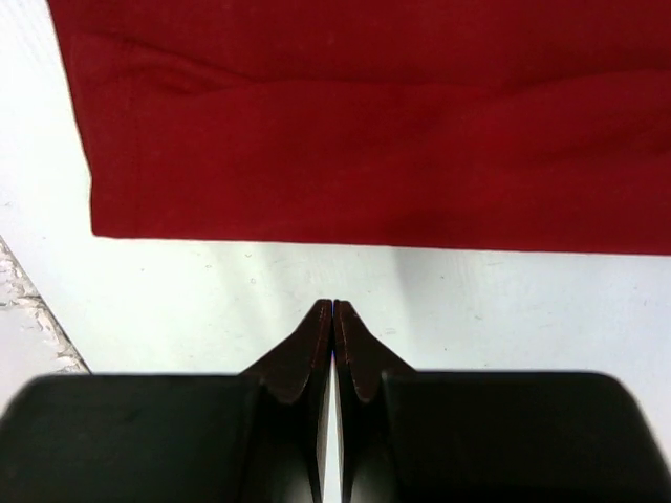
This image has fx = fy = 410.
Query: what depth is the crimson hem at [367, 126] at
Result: 186 mm
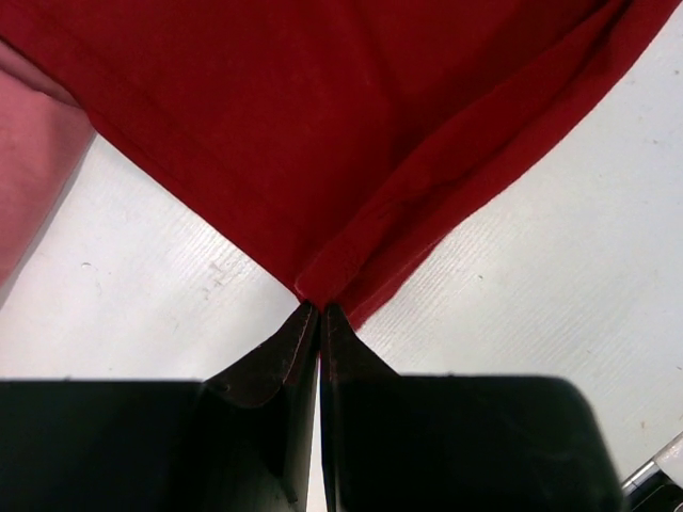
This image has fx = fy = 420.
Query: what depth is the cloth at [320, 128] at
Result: 244 mm
